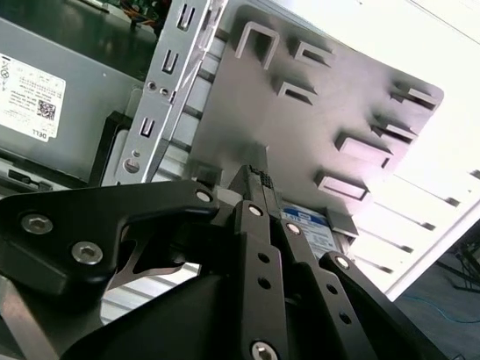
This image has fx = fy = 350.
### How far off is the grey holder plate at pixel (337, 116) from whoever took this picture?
about 0.350 m

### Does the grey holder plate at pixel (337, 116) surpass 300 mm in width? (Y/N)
N

